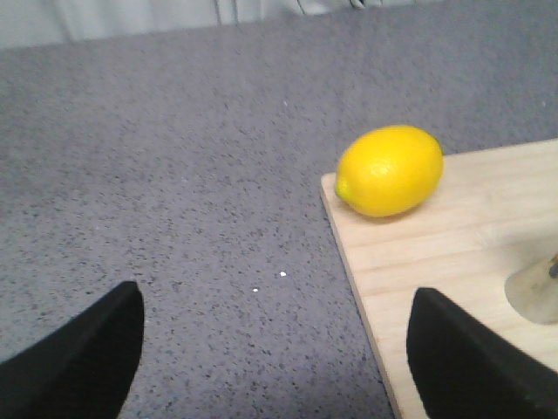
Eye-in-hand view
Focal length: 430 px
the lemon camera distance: 29.7 centimeters.
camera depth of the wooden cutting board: 33.4 centimeters.
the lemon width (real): 7.6 centimeters.
